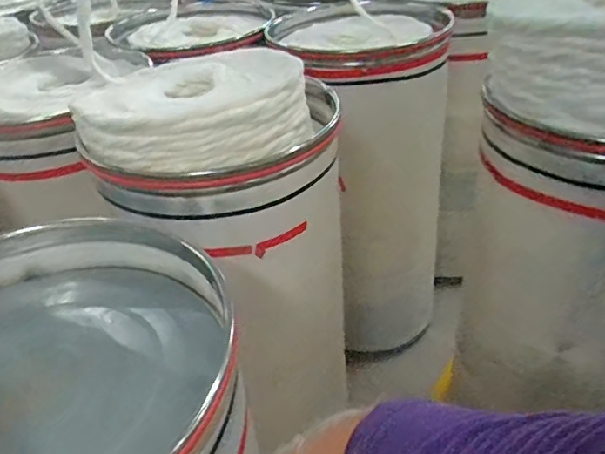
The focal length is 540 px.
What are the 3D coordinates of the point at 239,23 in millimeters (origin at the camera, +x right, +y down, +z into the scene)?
(-208, -670, 1840)

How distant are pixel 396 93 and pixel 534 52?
0.66m

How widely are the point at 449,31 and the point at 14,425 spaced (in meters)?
1.56

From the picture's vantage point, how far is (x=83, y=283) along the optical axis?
812mm

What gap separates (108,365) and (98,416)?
0.246 ft

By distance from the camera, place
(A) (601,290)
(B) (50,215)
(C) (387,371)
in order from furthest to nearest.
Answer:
(C) (387,371)
(B) (50,215)
(A) (601,290)

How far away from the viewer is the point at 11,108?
50.56 inches

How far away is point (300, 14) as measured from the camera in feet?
5.77

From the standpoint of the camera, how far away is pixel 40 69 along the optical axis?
4.579 ft

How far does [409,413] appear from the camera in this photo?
1.149ft

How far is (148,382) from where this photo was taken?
62.1cm

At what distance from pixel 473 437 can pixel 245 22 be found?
5.719ft

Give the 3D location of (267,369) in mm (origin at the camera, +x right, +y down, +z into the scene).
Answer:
(-70, 286, 1073)

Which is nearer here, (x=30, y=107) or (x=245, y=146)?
(x=245, y=146)

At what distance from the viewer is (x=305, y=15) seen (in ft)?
5.67

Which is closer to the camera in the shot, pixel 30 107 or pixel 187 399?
pixel 187 399

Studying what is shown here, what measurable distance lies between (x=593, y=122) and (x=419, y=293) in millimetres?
1291

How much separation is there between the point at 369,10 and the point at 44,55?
903 mm

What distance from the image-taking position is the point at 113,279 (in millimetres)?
816

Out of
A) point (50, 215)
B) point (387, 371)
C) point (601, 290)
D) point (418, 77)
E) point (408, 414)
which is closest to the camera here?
point (408, 414)

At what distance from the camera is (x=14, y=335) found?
0.71m

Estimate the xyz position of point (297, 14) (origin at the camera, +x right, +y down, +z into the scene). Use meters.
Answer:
(-0.017, -0.654, 1.725)

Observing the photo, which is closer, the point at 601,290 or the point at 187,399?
the point at 187,399
